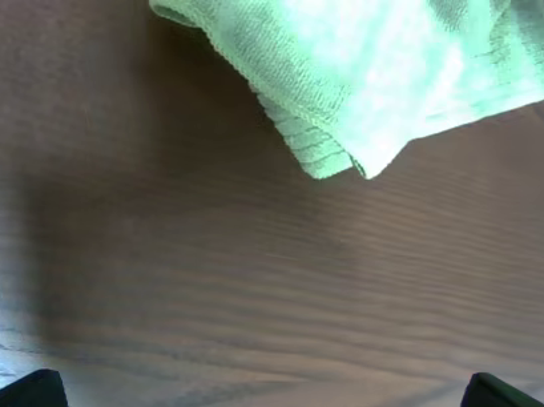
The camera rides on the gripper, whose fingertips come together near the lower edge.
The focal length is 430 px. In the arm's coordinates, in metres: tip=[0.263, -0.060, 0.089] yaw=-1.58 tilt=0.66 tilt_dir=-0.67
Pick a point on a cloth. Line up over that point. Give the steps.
Cloth: pixel (371, 72)
Where the gripper would land: (154, 327)
Offset right in the image ~ 0.092 m
Offset up in the image ~ 0.120 m
Image right, in the arm's axes = (cos(yaw), sin(yaw)) = (cos(-1.58), sin(-1.58)) = (-0.009, -1.000)
Image up, in the arm's axes = (-sin(yaw), cos(yaw)) = (1.000, -0.009)
Move = offset right * image right + offset up * image up = 0.092 * (-0.009, -1.000) + 0.120 * (1.000, -0.009) = (0.119, -0.093) m
Goal = tip + move = (0.263, -0.060) + (0.119, -0.093) = (0.382, -0.153) m
Length of the move = sqrt(0.119**2 + (-0.093)**2) = 0.151 m
Lined up before moving (within 0.02 m)? 0.151 >= 0.02, so no
